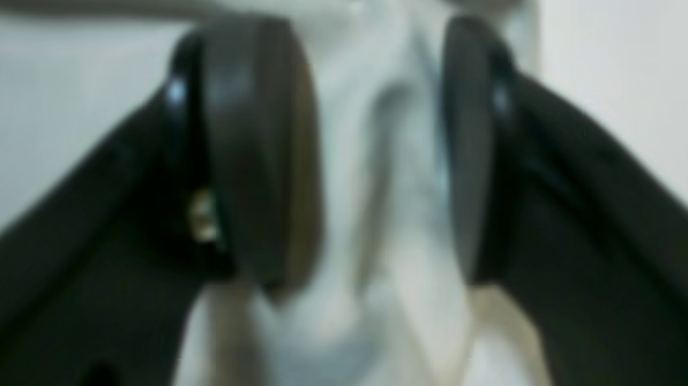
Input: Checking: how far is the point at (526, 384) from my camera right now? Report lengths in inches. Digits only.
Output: 4.7
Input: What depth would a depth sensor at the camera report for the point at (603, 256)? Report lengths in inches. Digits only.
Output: 2.8
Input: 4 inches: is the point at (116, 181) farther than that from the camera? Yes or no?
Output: No.
